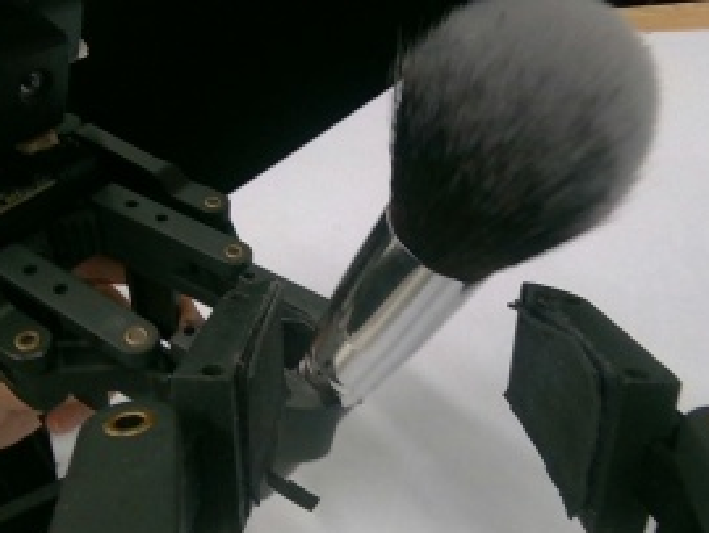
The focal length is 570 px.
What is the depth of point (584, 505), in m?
0.08
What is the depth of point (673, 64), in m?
0.37
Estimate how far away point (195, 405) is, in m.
0.07
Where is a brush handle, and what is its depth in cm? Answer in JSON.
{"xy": [395, 298], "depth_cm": 9.7}
